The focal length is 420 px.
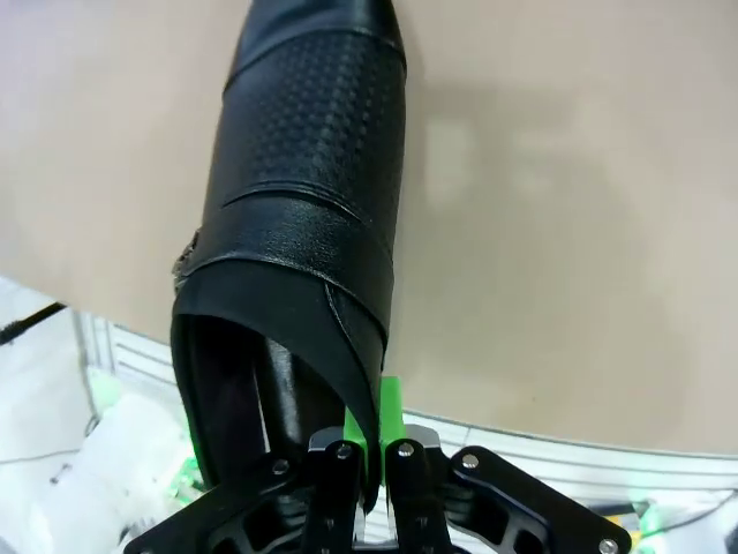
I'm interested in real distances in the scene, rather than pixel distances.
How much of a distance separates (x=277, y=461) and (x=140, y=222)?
0.234 meters

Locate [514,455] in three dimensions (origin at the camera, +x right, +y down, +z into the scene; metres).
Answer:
(0.168, 0.195, 0.434)

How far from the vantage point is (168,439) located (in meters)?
0.476

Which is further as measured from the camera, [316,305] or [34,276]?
[34,276]

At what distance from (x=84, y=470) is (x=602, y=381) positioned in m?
0.520

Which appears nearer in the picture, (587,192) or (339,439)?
(339,439)

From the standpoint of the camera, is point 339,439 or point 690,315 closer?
point 339,439

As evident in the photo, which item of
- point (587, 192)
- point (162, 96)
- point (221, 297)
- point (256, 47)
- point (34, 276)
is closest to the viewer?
point (221, 297)

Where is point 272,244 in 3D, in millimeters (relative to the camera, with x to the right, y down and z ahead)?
(-24, -10, 105)

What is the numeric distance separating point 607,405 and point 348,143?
0.793ft

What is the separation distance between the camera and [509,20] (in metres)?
0.179

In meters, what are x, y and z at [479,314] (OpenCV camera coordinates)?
(0.065, 0.017, 0.240)

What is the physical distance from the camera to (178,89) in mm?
226

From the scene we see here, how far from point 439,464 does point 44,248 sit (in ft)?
1.238

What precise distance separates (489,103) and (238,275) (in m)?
0.163

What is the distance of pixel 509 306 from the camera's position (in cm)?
23.5

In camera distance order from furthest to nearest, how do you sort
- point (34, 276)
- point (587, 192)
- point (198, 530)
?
point (34, 276), point (587, 192), point (198, 530)

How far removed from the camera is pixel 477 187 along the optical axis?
0.215m

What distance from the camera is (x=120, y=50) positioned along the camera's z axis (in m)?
0.222

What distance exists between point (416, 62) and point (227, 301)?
166 mm

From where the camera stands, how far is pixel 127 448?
1.414 ft

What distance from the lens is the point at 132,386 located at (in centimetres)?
51.2

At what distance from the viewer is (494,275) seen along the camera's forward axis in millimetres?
230
